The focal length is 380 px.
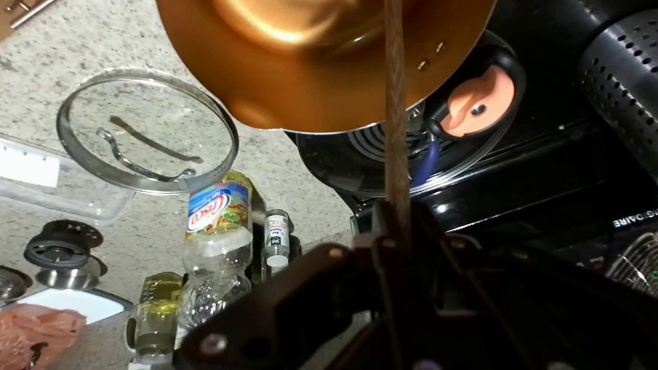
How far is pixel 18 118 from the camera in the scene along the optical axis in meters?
0.499

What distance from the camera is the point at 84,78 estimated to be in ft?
1.524

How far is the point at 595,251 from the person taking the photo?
49.0cm

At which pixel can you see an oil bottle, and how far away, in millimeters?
(220, 205), 580 millimeters

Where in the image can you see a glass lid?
(149, 177)

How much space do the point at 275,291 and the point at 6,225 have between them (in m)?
0.805

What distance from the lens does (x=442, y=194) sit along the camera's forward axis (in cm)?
63.3

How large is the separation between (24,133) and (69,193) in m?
0.139

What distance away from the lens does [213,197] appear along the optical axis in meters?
0.592

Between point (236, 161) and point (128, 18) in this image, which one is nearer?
point (128, 18)

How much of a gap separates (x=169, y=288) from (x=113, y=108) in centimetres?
49.7

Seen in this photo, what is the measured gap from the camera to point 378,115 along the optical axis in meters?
0.329

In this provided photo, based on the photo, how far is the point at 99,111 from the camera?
503mm

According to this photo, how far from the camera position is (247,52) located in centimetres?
36.0

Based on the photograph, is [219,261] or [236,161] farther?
[236,161]

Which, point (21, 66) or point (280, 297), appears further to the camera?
point (21, 66)

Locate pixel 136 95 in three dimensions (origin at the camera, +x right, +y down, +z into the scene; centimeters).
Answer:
(-25.3, -11.7, 49.1)

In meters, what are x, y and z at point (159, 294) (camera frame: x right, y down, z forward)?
(-0.386, 0.244, 0.846)

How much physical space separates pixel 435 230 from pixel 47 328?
42.28 inches
